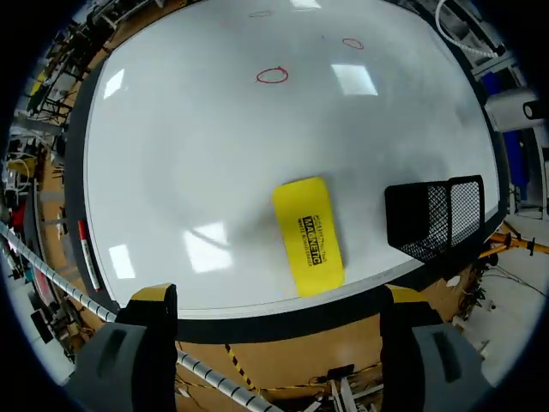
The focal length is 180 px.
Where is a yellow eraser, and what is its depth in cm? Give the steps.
Position in the image: (302, 202)
Edge pixels: (285, 243), (334, 230)
Span in the image = sqrt((334 - 285)^2 + (243 - 230)^2) = 51 px
Actual span ≈ 4.7 cm
Distance = focal length * actual span / span in the image = 180 * 4.7 / 51 = 16.6 cm
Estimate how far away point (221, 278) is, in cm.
18.8
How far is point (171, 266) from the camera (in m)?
0.187
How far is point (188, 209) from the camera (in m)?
0.182
